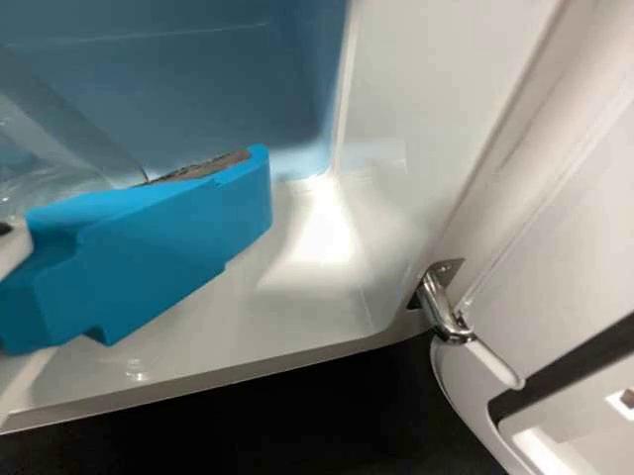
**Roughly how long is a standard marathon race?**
A standard marathon is about 42.2 kilometres long.

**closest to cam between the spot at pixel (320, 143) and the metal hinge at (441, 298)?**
The metal hinge at (441, 298).

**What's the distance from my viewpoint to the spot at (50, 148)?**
Approx. 0.204 m.

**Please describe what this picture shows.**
A blue gripper finger reaches into a white compartment with a bluish back, beside an open white door on a shiny metal hinge.

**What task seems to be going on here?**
Reaching into an open compartment

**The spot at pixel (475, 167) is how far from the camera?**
Approx. 0.100 m.

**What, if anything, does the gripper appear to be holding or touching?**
The gripper doesn't appear to be holding anything that can be seen clearly.

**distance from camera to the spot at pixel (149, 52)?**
Approx. 0.233 m.

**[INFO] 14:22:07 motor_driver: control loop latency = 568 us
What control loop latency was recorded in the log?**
568 us

